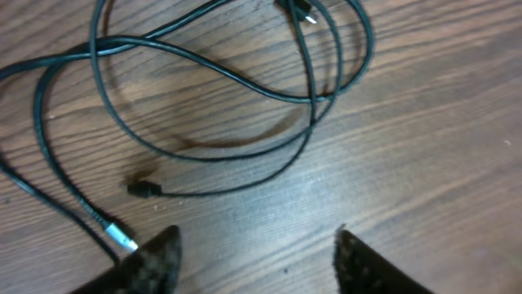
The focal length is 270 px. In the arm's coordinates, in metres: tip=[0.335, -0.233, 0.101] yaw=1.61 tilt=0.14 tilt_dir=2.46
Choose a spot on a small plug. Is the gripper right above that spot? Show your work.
Small plug: at (302, 13)
Where the gripper would land: (247, 142)
Gap right in the image ≈ 0.034 m
Gap up in the image ≈ 0.086 m
Image right, in the arm's axes = (cos(yaw), sin(yaw)) = (cos(1.61), sin(1.61)) = (-0.039, 0.999)
Image up, in the arm's axes = (-sin(yaw), cos(yaw)) = (-0.999, -0.039)
Move = gap right · image right + gap up · image up = 0.034 · (-0.039, 0.999) + 0.086 · (-0.999, -0.039) = (-0.087, 0.031) m
Goal = tip + move = (0.335, -0.233) + (-0.087, 0.031) = (0.248, -0.202) m
Length of the move = √((-0.087)² + 0.031²) = 0.092 m
Lined up (within 0.02 m)? 0.092 ≥ 0.02, so no
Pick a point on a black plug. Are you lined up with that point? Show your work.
Black plug: at (143, 189)
Where the gripper would land: (247, 142)
Gap right in the image ≈ -0.077 m
Gap up in the image ≈ -0.033 m
Image right, in the arm's axes = (cos(yaw), sin(yaw)) = (cos(1.61), sin(1.61)) = (-0.039, 0.999)
Image up, in the arm's axes = (-sin(yaw), cos(yaw)) = (-0.999, -0.039)
Move = gap right · image right + gap up · image up = -0.077 · (-0.039, 0.999) + (-0.033) · (-0.999, -0.039) = (0.036, -0.076) m
Goal = tip + move = (0.335, -0.233) + (0.036, -0.076) = (0.371, -0.309) m
Length of the move = √(0.036² + (-0.076)²) = 0.084 m
Lined up (within 0.02 m)? 0.084 ≥ 0.02, so no
